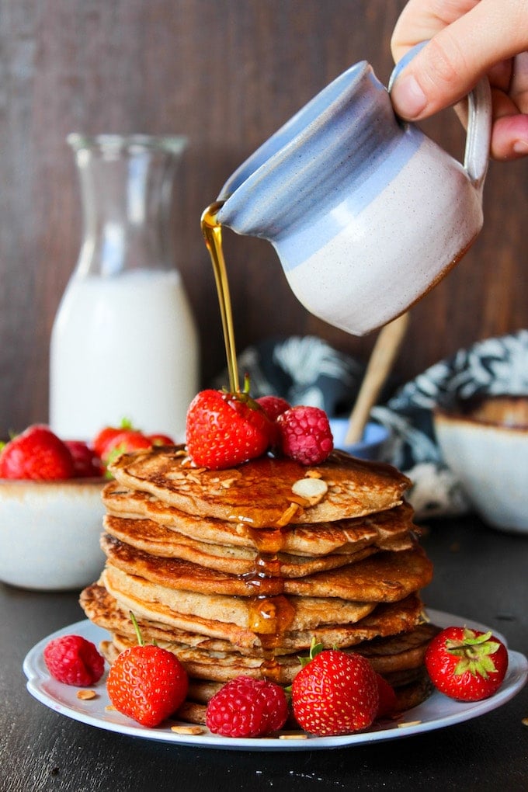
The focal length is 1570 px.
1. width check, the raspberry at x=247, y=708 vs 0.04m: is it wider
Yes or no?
No.
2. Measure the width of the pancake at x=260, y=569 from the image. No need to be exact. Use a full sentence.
The physical width of the pancake at x=260, y=569 comes out to 0.10m.
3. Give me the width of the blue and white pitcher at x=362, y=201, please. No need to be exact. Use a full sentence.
The blue and white pitcher at x=362, y=201 is approximately 0.09m in width.
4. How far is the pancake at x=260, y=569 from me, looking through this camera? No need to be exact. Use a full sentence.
The pancake at x=260, y=569 lies at roughly 0.49m from the camera.
